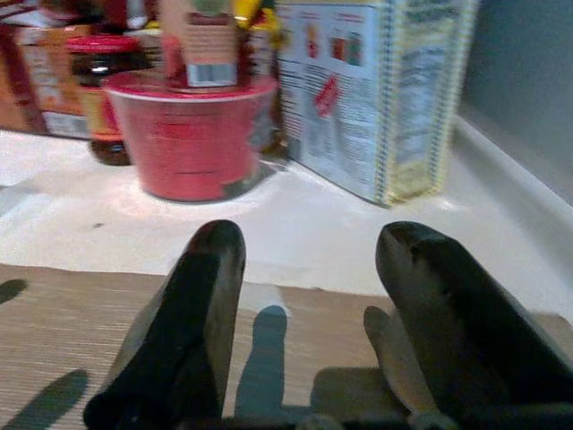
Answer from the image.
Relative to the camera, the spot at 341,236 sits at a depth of 24.9cm.
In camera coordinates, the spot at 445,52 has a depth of 24.2cm.
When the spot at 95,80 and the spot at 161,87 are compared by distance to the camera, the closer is the spot at 161,87.
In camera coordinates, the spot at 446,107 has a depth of 26.8cm.
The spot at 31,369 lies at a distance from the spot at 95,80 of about 24.4cm.
